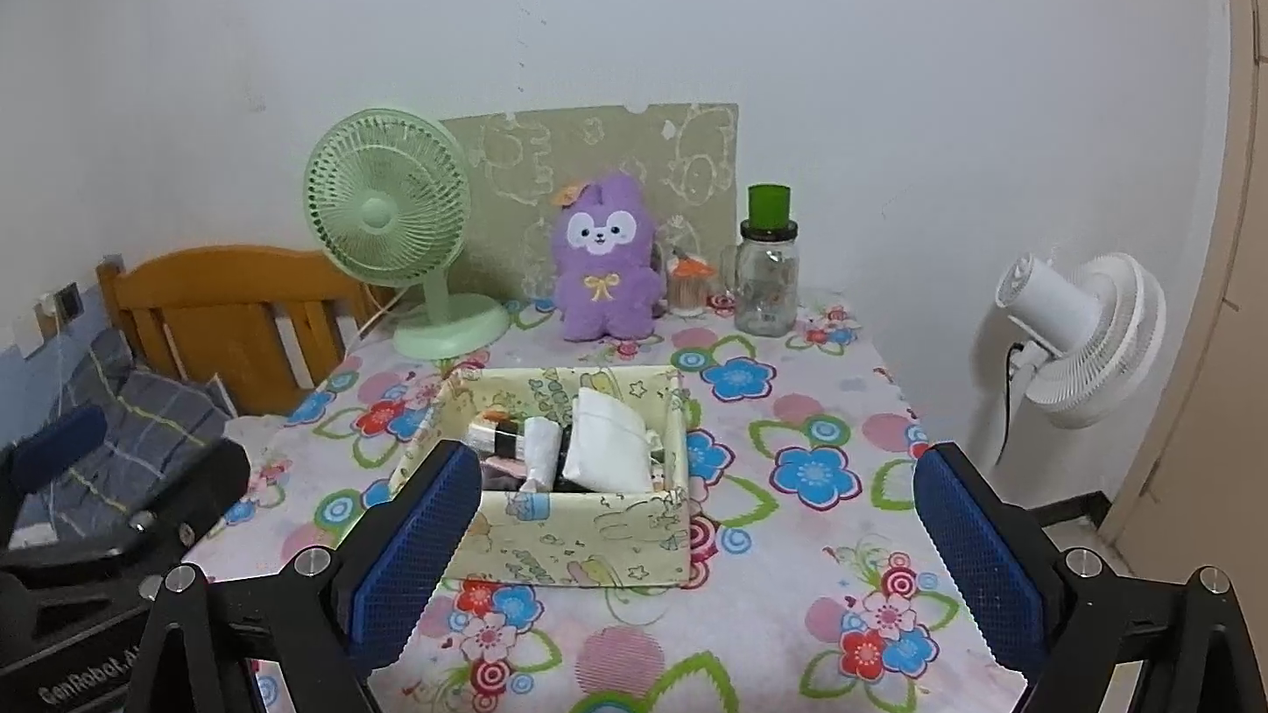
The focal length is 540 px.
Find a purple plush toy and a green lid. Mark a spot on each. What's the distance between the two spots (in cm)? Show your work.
Purple plush toy: pixel (605, 289), depth ~ 66.2 cm
Green lid: pixel (766, 198), depth ~ 63.0 cm
Difference across the image ~ 22.3 cm
Depth difference = 66.2 - 63.0 = 3.2 cm
Straight-line distance = sqrt(difference across the image**2 + depth difference**2) = sqrt(22.3**2 + 3.2**2) = 22.5 cm
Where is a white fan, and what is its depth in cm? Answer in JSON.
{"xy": [1092, 324], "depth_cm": 63.6}
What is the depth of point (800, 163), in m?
0.745
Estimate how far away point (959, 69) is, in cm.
68.8
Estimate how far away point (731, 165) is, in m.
0.745
